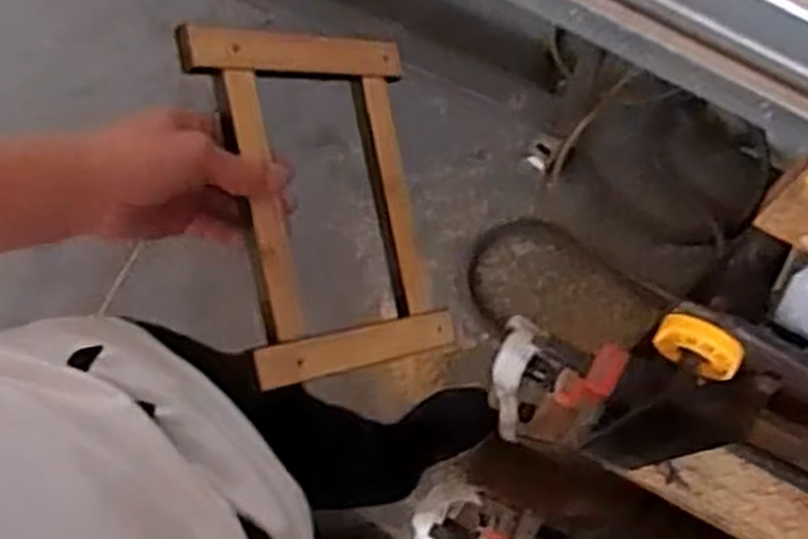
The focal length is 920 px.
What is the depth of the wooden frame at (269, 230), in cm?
66.2
